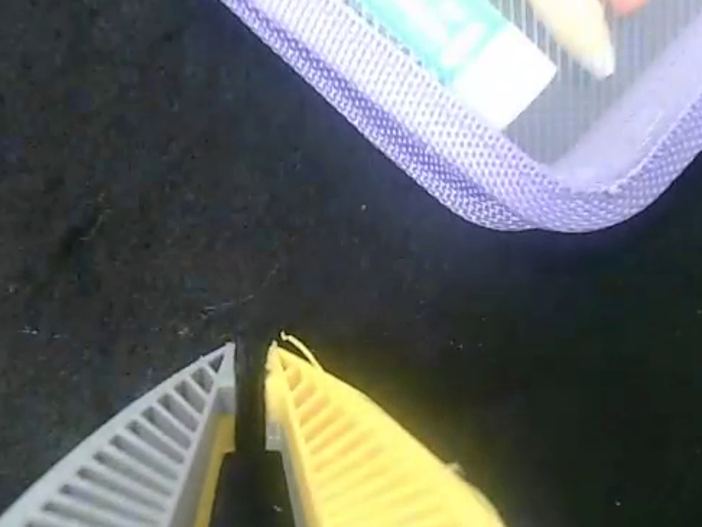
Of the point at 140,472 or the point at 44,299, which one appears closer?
the point at 140,472

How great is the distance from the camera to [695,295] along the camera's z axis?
0.465 ft

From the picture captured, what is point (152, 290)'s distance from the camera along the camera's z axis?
0.435 ft

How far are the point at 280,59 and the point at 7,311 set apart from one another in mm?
76

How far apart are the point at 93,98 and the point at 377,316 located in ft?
0.245

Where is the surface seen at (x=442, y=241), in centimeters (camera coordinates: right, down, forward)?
(1.9, -0.5, 13.8)

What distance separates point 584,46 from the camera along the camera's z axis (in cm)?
14.0

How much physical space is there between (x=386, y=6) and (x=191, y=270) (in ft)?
0.218

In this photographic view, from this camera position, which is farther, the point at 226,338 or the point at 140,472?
the point at 226,338

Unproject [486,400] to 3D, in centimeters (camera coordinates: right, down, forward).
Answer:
(2.8, 2.8, 13.7)

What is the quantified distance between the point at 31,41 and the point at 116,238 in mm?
45

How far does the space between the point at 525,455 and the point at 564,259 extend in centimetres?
4.1

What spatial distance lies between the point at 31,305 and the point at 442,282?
85mm

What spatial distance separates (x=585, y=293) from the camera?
140 mm

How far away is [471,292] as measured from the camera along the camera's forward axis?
0.138 meters

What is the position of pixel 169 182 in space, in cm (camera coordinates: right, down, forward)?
(-3.8, -1.7, 13.4)

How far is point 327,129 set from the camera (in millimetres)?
138

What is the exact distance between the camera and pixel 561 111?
0.454ft

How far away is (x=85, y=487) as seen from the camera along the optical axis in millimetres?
88

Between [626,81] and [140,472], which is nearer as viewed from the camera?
[140,472]

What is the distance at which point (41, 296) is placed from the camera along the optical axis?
131 millimetres
